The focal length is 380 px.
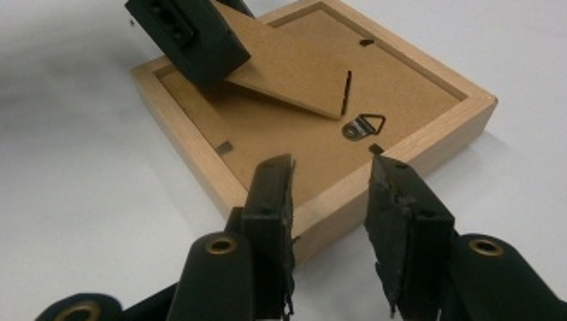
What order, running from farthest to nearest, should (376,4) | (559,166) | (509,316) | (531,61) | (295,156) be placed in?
(376,4), (531,61), (559,166), (295,156), (509,316)

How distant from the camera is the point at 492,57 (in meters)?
0.22

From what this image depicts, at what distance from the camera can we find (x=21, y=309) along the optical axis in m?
0.14

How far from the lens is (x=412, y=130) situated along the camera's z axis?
15.1 cm

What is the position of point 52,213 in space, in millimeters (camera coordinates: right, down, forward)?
(-103, 24, 168)

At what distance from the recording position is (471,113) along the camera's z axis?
150 mm

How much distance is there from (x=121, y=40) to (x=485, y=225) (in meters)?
0.24

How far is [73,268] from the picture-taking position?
5.93 inches

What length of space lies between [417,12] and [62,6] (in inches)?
10.13

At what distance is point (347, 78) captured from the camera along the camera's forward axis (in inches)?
6.69

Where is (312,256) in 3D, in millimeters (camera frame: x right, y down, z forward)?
(11, 36, 141)

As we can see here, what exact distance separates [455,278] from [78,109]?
0.21 metres

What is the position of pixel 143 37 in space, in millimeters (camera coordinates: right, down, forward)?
(-92, -81, 251)

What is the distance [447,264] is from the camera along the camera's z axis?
0.07 meters

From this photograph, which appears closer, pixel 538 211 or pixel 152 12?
pixel 152 12

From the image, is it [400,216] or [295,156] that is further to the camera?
[295,156]

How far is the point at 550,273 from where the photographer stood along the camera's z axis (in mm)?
138

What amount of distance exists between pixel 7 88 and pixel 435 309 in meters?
0.26

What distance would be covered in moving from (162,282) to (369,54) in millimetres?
139

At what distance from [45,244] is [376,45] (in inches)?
6.97

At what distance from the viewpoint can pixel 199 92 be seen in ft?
0.56

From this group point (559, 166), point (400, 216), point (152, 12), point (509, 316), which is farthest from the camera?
point (559, 166)

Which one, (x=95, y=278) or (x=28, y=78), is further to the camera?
(x=28, y=78)
